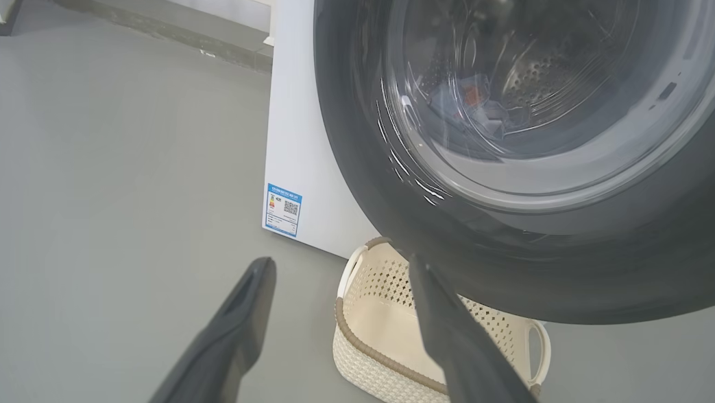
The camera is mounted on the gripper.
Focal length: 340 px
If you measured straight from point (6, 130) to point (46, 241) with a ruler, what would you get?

38.1 cm.

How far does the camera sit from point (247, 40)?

117.1 cm.

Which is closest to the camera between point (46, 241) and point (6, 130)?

Point (46, 241).

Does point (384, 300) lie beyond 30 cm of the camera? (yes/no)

Yes.

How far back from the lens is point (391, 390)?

41.8 cm.

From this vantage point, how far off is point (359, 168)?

44.5 cm.

